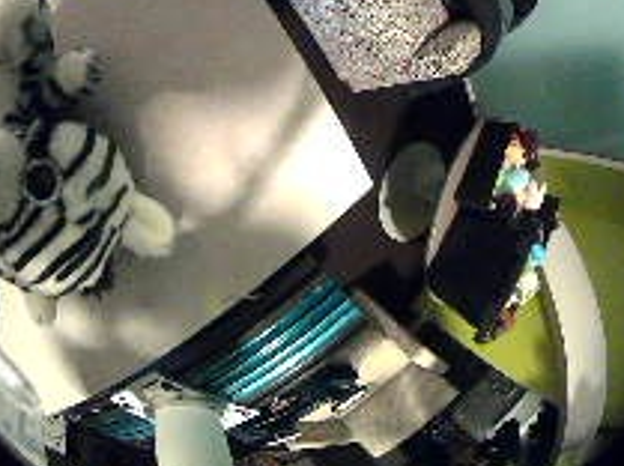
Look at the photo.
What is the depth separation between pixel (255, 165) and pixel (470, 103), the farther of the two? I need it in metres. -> 1.163
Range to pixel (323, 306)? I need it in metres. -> 0.280
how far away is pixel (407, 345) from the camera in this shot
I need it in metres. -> 0.976
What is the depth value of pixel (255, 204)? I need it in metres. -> 0.150
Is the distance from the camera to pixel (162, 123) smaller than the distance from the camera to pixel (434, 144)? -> yes
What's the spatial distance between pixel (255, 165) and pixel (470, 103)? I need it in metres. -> 1.943
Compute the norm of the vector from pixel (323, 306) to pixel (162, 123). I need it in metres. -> 0.253
